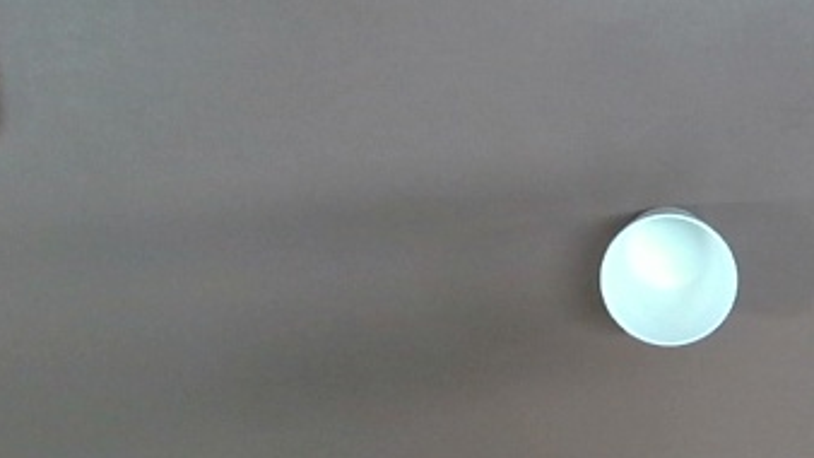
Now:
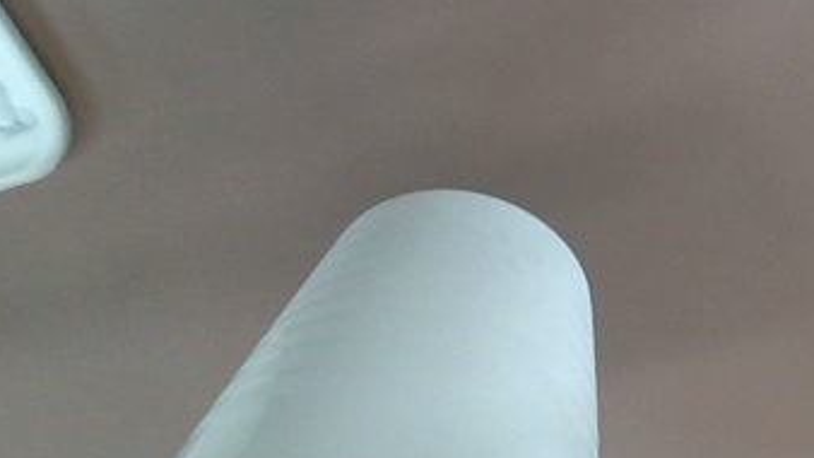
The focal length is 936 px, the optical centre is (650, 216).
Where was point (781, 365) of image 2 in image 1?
[427, 416]
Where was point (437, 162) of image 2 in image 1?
[226, 216]
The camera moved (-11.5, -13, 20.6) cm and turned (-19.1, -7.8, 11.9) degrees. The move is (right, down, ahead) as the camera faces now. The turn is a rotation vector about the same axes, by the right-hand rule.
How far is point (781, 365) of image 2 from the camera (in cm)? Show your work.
In image 1: (427, 416)
Lens distortion: small
Corrected for the turn = (427, 416) rotated by (19.1, 7.8, -11.9) degrees = (574, 128)
Disparity in y = 128 - 365 = -237 px
Pixels from centre = 128 - 216 = -88 px
Depth = (focal length * move down - pixels from centre * move ahead) / disparity = (936 * (-13) - (-88) * 20.6) / (-237) = (-12168 - (-1812.8)) / (-237) = -10355.2 / (-237) = 43.7 cm
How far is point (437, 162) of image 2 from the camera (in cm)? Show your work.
In image 1: (226, 216)
Lens distortion: small
Corrected for the turn = (226, 216) rotated by (19.1, 7.8, -11.9) degrees = (334, -21)
Disparity in y = -21 - 162 = -183 px
Pixels from centre = -21 - 216 = -237 px
Depth = (focal length * move down - pixels from centre * move ahead) / disparity = (936 * (-13) - (-237) * 20.6) / (-183) = (-12168 - (-4882.2)) / (-183) = -7285.8 / (-183) = 39.8 cm
